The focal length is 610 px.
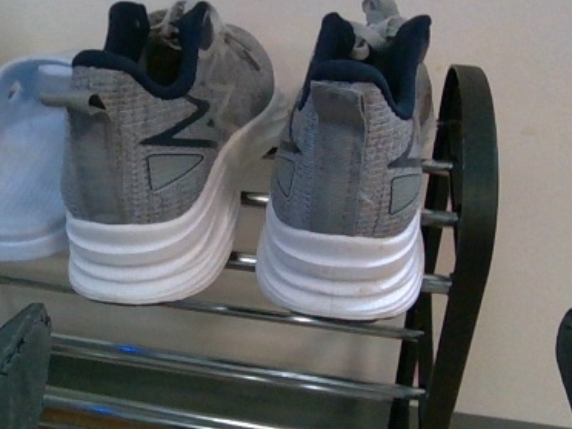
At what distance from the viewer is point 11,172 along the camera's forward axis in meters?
0.381

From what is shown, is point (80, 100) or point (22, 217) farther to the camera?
point (22, 217)

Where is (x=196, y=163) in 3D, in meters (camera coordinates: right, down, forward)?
(-0.045, -0.025, 0.304)

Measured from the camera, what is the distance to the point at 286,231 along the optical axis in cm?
29.5

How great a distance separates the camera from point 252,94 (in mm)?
399

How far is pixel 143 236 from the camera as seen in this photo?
29.4 centimetres

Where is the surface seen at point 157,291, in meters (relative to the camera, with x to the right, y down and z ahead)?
(-0.065, 0.039, 0.308)

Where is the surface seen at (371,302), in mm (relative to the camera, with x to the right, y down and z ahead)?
(40, 42, 298)

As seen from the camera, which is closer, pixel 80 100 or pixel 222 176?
pixel 80 100

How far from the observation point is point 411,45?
0.947 feet

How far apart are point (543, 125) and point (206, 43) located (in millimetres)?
326

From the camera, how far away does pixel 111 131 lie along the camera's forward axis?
0.885 ft

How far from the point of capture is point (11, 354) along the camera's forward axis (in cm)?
8.4

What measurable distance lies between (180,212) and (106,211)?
0.116ft

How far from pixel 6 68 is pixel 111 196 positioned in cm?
20.3

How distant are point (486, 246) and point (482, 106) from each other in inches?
3.77

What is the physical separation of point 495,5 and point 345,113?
29.2cm

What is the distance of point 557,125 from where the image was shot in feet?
1.723

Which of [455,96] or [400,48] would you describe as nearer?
[400,48]

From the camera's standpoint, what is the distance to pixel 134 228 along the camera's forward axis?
29.3 centimetres

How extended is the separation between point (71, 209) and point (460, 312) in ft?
0.654
